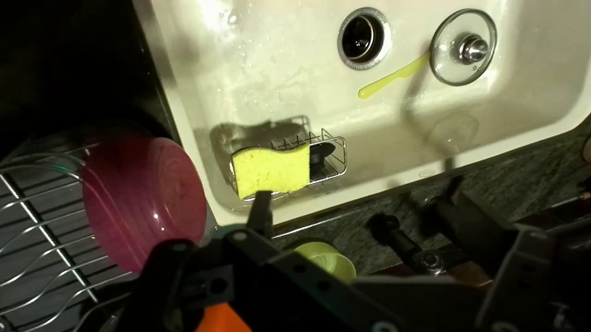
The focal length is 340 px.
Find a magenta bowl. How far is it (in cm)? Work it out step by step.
Pixel: (143, 198)
Edge pixels: (89, 223), (195, 170)
Apparent size = sqrt((195 - 89)**2 + (223 - 170)**2) = 119 px
Real size ~ 9.2 cm
Depth = focal length * real size / apparent size = 340 * 9.2 / 119 = 26.3 cm
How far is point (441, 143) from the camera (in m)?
0.642
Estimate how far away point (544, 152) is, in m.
0.604
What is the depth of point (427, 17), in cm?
65.9
